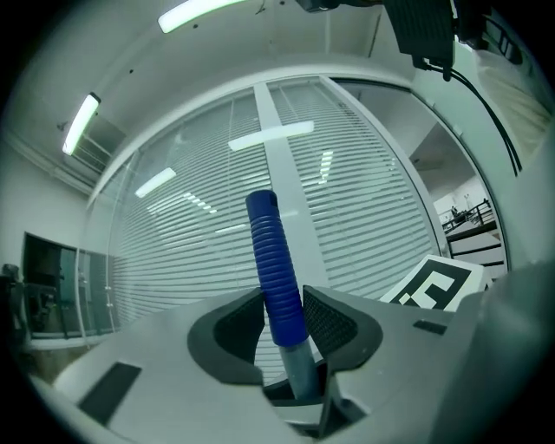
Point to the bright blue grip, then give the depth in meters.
(x=276, y=270), 0.09m
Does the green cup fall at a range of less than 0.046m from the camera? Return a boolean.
no green cup visible
